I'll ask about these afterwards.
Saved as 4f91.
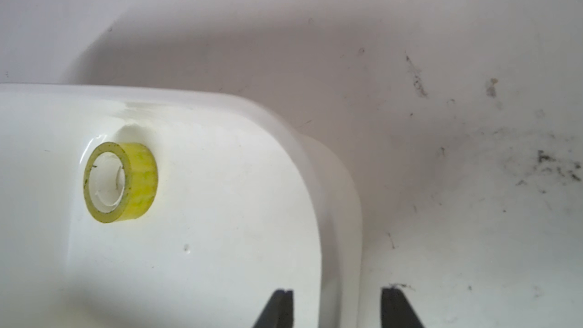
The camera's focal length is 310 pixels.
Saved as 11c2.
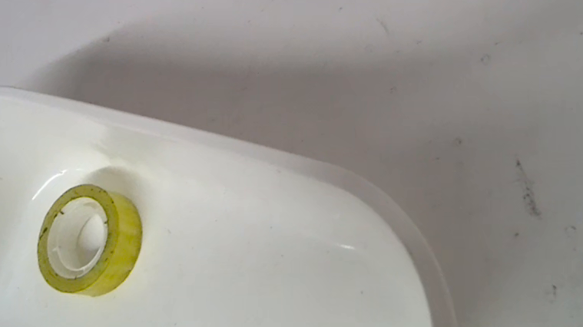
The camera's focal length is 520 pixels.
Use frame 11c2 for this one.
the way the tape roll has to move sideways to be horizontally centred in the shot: right.
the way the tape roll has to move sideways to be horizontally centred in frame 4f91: right.
